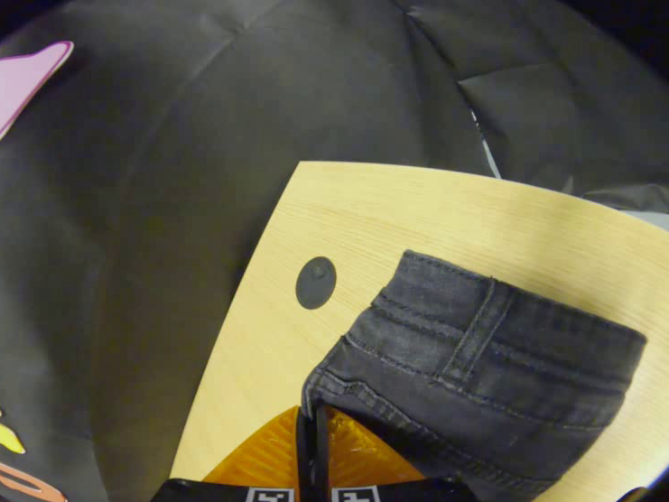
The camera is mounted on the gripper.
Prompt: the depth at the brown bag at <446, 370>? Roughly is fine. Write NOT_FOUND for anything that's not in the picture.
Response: NOT_FOUND

Prompt: In this image, is point <290, 346> over 480 mm away from the camera? Yes or no?
Response: no

Prompt: Locate the table and estimate the distance from the camera (mm). Write NOT_FOUND for anything that's not in the picture.
Response: <381, 218>, 265 mm

Prompt: What's the depth to point <139, 253>? Roughly is fine.
Response: 270 mm

